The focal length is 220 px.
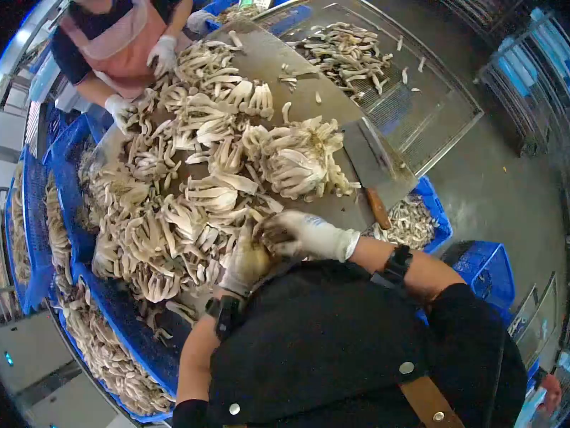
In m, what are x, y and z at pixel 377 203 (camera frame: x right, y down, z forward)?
(0.240, -0.030, 0.533)

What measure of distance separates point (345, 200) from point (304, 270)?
0.777ft

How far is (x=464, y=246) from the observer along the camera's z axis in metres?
1.204

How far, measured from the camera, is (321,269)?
0.378 m

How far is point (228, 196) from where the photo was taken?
1.720ft

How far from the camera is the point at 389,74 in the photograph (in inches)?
25.67

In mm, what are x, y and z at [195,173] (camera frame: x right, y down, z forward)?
(-254, -116, 576)

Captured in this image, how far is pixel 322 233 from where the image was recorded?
35.6 cm

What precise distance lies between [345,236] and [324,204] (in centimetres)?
20.3

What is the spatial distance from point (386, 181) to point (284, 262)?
0.344 metres

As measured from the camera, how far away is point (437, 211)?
104.2 cm

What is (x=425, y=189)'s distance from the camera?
1.070 meters

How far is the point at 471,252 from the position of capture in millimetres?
1161

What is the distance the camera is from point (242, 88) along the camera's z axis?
55.6 centimetres

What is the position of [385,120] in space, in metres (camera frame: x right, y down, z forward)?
(0.362, -0.342, 0.686)
